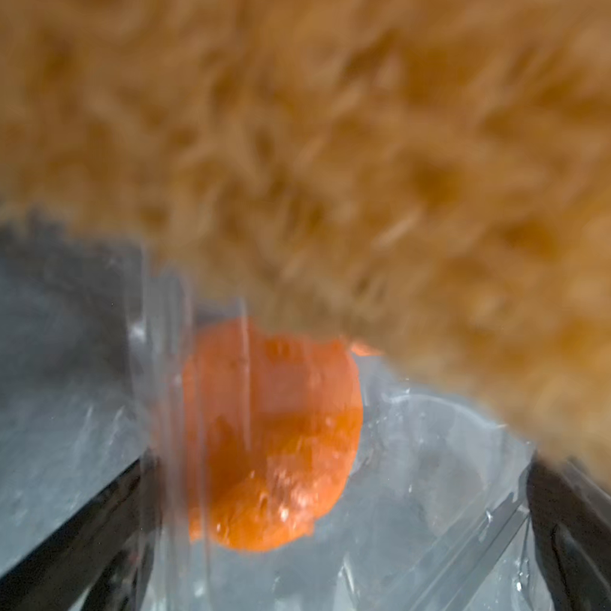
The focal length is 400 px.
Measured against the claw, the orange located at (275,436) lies left.
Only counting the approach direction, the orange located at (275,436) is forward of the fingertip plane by 0.016 meters.
